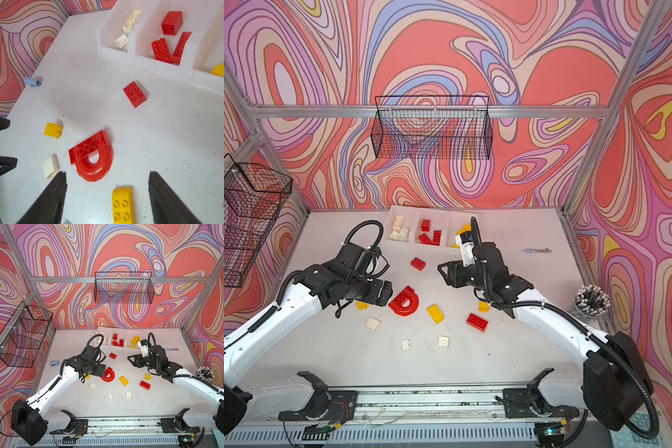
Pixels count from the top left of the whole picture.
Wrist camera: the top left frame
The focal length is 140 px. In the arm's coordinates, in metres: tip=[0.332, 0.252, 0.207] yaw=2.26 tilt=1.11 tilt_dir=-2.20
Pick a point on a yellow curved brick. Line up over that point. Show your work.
Yellow curved brick: pixel (123, 207)
Going straight down, the gripper lands at: (160, 192)
Gap right in the picture ≈ -0.058 m
Gap up in the picture ≈ -0.021 m
Picture right, in the arm's axes = (cos(yaw), sin(yaw)) = (cos(2.26), sin(2.26)) = (-0.636, 0.772)
Picture up, in the arm's axes = (-sin(yaw), cos(yaw)) = (-0.772, -0.636)
Move = gap right × picture right + gap up × picture up = -0.058 × (-0.636, 0.772) + (-0.021) × (-0.772, -0.636) = (0.053, -0.031) m
New position = tip + move = (0.332, 0.252) + (0.053, -0.031) = (0.385, 0.221) m
Distance to move = √(0.053² + (-0.031)²) = 0.061 m
Lined up before moving (within 0.02 m)? 0.061 ≥ 0.02, so no
